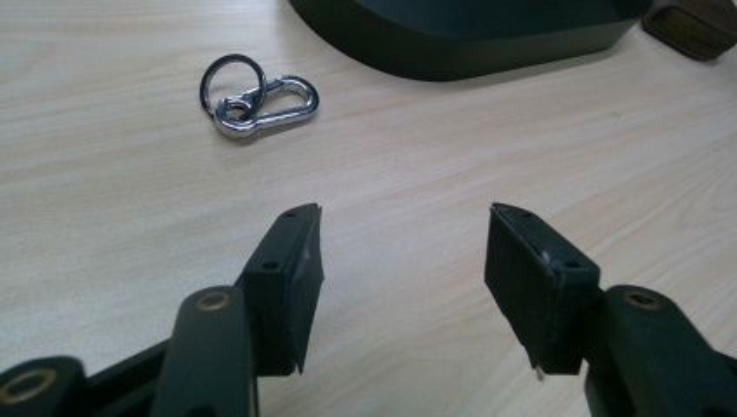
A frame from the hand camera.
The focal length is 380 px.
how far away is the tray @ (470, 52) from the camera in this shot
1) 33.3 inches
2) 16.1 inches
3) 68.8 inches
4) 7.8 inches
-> 4) 7.8 inches
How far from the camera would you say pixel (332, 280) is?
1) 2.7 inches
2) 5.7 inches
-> 2) 5.7 inches
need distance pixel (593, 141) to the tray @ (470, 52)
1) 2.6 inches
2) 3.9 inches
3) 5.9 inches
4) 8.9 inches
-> 2) 3.9 inches
